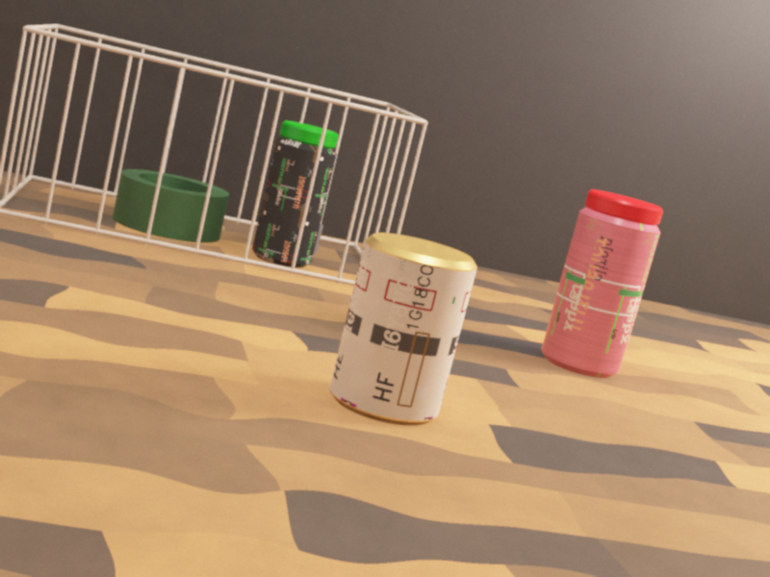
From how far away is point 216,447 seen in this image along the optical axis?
0.599 metres

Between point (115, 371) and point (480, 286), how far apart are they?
2.140 ft

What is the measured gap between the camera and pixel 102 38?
1218mm

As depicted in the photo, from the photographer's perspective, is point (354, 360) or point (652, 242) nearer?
point (354, 360)

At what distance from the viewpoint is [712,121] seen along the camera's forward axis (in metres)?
1.419

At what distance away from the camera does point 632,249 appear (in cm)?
93.9

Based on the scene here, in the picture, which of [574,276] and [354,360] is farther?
[574,276]

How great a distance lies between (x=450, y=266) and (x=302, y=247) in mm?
437

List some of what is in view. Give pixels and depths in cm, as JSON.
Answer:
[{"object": "can", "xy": [401, 329], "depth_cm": 69.3}]

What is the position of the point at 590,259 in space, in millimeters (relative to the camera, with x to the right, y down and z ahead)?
(174, -25, 947)

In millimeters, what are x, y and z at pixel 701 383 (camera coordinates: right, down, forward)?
(296, 89, 1048)

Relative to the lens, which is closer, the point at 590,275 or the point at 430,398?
the point at 430,398

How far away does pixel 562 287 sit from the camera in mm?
972

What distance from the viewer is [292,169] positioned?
108.7cm

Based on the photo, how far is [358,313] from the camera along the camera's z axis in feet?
2.320

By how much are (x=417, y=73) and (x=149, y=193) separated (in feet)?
1.269

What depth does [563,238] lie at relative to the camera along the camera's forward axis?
1.416 m

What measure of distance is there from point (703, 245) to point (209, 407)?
0.962 metres
